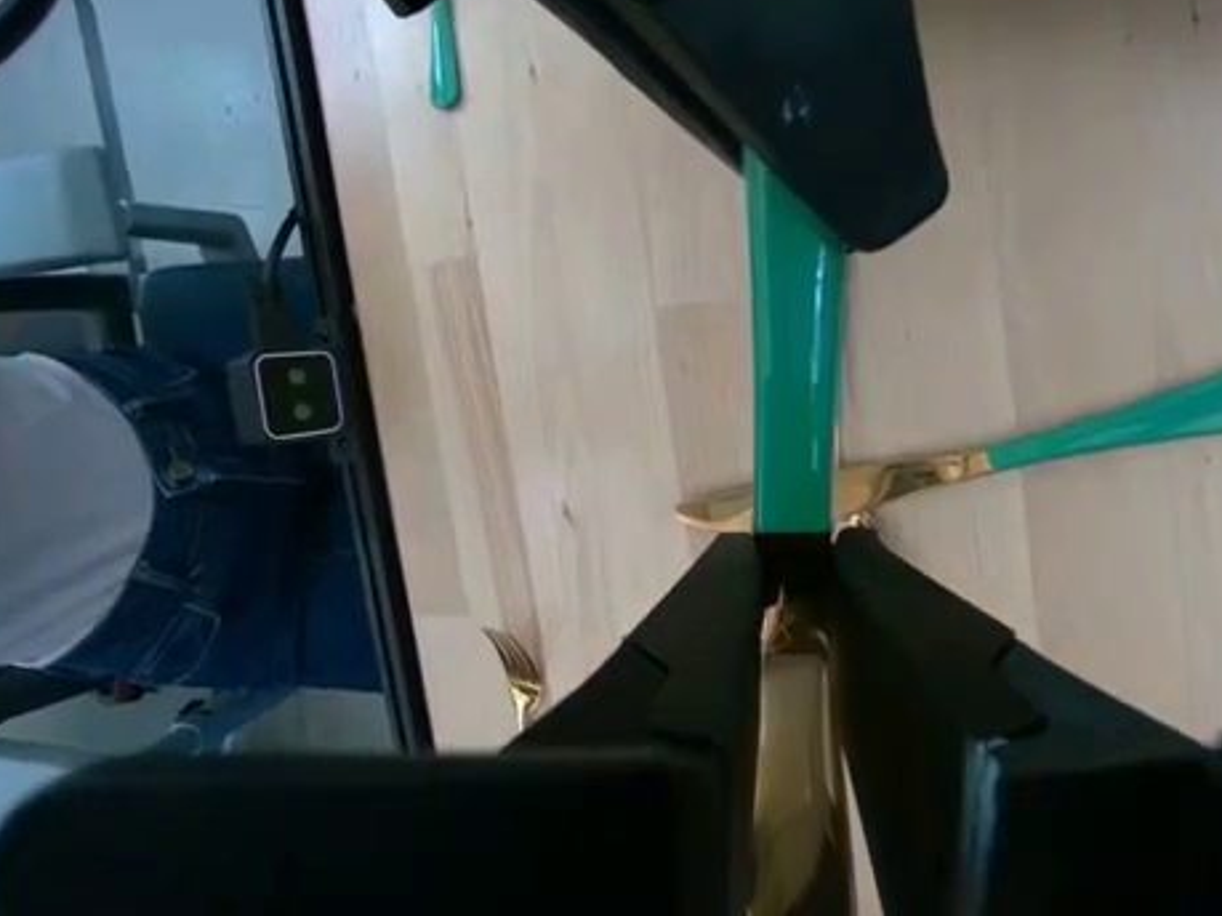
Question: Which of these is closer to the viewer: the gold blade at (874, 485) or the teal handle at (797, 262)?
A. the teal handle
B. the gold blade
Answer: A. the teal handle

